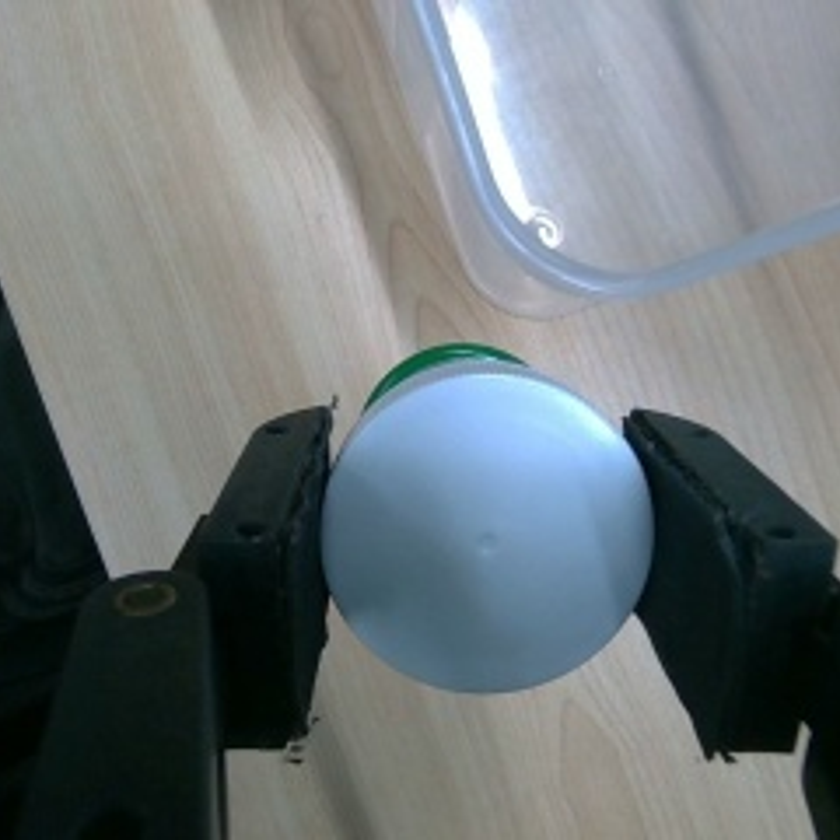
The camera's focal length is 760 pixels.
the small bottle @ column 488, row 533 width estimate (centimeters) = 3.8
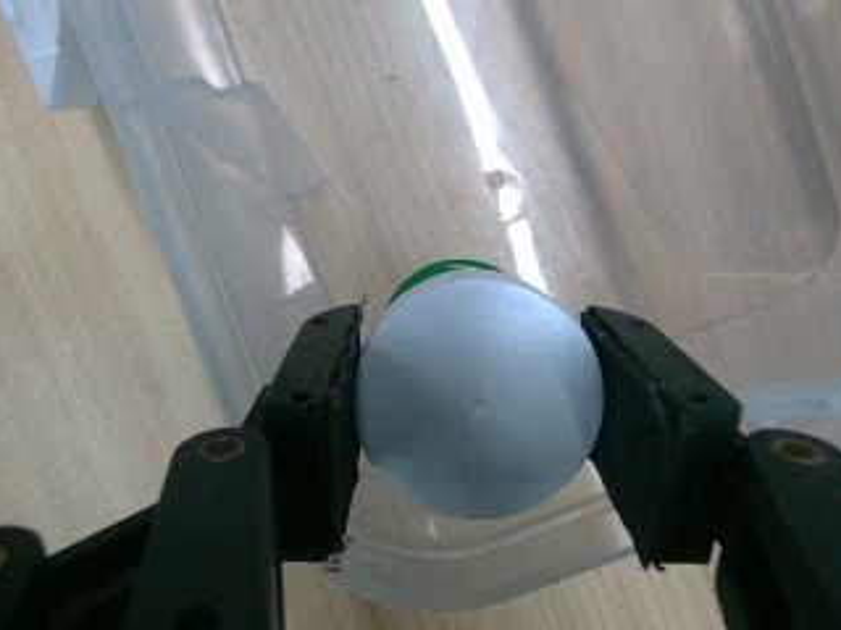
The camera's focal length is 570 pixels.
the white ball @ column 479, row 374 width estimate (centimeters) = 3.8
